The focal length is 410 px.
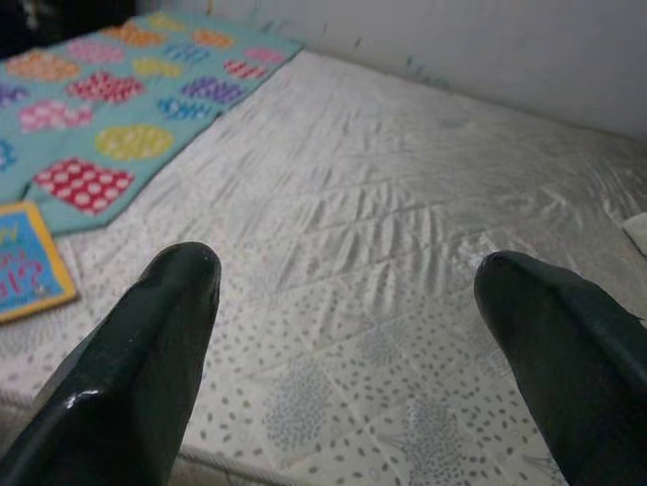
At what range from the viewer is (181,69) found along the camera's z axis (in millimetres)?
1014

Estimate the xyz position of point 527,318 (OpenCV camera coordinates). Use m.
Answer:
(0.040, 0.015, 0.082)

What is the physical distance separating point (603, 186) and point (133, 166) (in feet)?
3.567

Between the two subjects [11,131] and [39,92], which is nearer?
[11,131]

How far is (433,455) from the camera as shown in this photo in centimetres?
40.8

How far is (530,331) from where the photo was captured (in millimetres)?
81

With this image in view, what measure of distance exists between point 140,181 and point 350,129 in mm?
505

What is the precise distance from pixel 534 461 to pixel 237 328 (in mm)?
348

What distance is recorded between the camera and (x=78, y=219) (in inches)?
21.69

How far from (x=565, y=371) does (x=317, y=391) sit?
39.1cm

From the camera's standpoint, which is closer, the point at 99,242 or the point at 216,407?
the point at 216,407

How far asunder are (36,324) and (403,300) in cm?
43.5

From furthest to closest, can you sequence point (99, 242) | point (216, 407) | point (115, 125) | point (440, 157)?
point (440, 157)
point (115, 125)
point (99, 242)
point (216, 407)

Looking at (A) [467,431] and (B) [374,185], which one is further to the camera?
(B) [374,185]

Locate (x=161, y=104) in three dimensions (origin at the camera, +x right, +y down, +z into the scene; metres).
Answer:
(-0.352, -0.292, 0.850)

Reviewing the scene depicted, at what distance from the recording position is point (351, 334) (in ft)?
1.640

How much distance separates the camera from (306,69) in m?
1.230

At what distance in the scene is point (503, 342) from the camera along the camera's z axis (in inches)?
3.62

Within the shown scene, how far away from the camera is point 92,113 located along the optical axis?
2.516 feet

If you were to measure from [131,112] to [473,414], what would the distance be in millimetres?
787

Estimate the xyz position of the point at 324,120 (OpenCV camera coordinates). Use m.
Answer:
(-0.012, -0.291, 0.966)

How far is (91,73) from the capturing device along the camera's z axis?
890 millimetres

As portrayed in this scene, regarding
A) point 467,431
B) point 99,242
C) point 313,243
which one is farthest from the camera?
point 313,243
